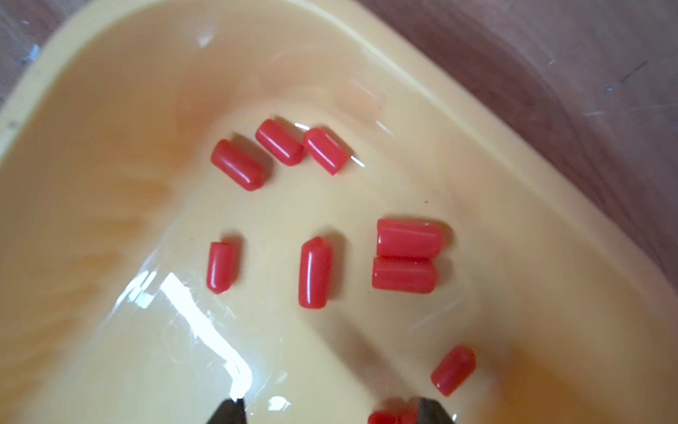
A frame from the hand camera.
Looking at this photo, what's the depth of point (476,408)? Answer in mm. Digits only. 132
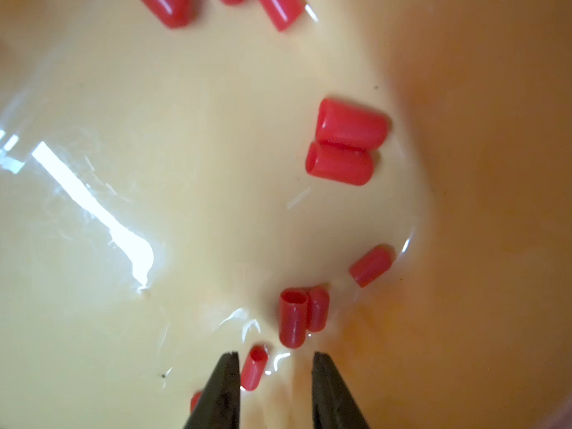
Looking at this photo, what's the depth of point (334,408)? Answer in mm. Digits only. 69
